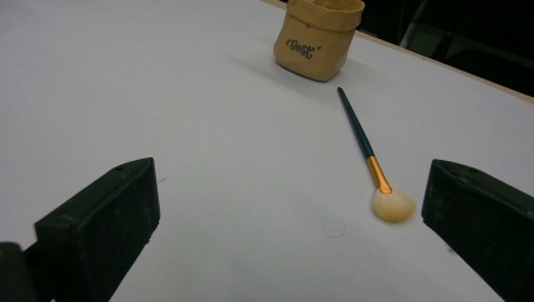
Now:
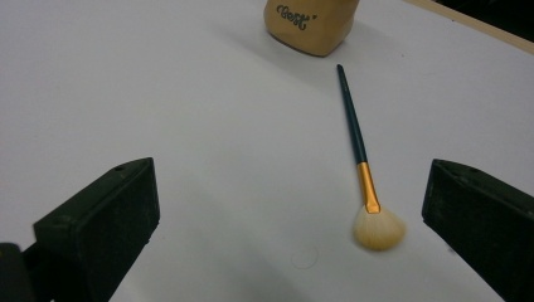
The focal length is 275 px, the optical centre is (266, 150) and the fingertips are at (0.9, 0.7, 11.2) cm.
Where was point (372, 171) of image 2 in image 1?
[379, 163]
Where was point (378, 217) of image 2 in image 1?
[391, 196]
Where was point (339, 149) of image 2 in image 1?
[349, 147]
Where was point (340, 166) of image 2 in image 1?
[351, 161]
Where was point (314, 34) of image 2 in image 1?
[318, 62]
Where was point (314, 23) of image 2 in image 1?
[318, 53]
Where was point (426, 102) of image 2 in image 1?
[414, 116]
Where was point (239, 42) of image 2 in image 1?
[253, 69]
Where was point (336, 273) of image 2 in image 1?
[363, 240]
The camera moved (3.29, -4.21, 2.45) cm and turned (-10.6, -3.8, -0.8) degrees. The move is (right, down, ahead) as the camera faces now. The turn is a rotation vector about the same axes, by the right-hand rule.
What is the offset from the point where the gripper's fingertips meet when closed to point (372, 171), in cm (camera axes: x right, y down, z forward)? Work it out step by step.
Match in image 1: (379, 163)
Lens distortion: small
Without the rotation = (379, 163) rotated by (10.6, 3.8, 0.8) degrees = (402, 113)
Parallax in y = 113 − 171 = -58 px
Pixels from centre = 113 − 150 = -37 px
Depth = (focal length × move down − pixels from centre × move ahead) ÷ parallax = (275 × (-4.21) − (-37) × 2.45) ÷ (-58) = (-1157.75 − (-90.65)) ÷ (-58) = -1067.1 ÷ (-58) = 18.4 cm
Right of the camera = (x − centre x) × depth ÷ focal length = (372 − 266) × 18.4 ÷ 275 = 7.1 cm
Down from the camera = (y − centre y) × depth ÷ focal length = (171 − 150) × 18.4 ÷ 275 = 1.4 cm
From the fingertips = (right, down, depth) − fingertips = (7.1, 1.4, 18.4) − (0.9, 0.7, 11.2) = (6.2, 0.7, 7.2) cm
Between the fingers? no
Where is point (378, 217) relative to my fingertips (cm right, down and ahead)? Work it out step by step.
Match in image 1: (391, 196)
Lens distortion: small
Without the rotation = (391, 196) rotated by (10.6, 3.8, 0.8) degrees = (411, 147)
Parallax in y = 147 − 217 = -70 px
Pixels from centre = 147 − 150 = -3 px
Depth = (focal length × move down − pixels from centre × move ahead) ÷ parallax = (275 × (-4.21) − (-3) × 2.45) ÷ (-70) = (-1157.75 − (-7.35)) ÷ (-70) = -1150.4 ÷ (-70) = 16.4 cm
Right of the camera = (x − centre x) × depth ÷ focal length = (378 − 266) × 16.4 ÷ 275 = 6.7 cm
Down from the camera = (y − centre y) × depth ÷ focal length = (217 − 150) × 16.4 ÷ 275 = 4.0 cm
From the fingertips = (right, down, depth) − fingertips = (6.7, 4.0, 16.4) − (0.9, 0.7, 11.2) = (5.8, 3.3, 5.2) cm
Between the fingers? no
